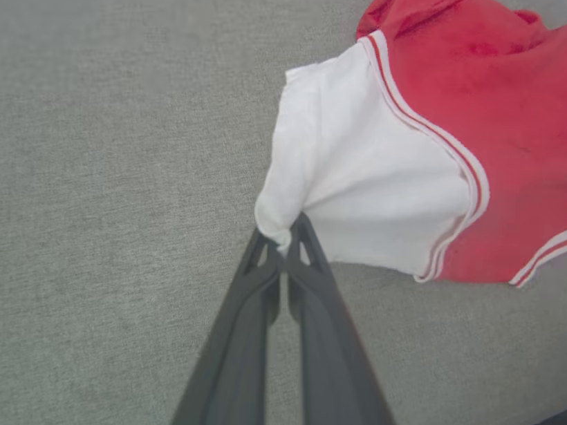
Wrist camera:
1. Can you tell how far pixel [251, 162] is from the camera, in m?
About 0.226 metres from the camera.
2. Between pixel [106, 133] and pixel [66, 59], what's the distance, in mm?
roughly 78 millimetres
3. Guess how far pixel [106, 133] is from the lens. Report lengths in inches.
About 8.9 inches from the camera.
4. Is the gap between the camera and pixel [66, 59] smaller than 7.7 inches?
no
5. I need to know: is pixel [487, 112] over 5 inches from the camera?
yes
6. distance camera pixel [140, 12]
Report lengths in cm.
About 26.8 centimetres from the camera.
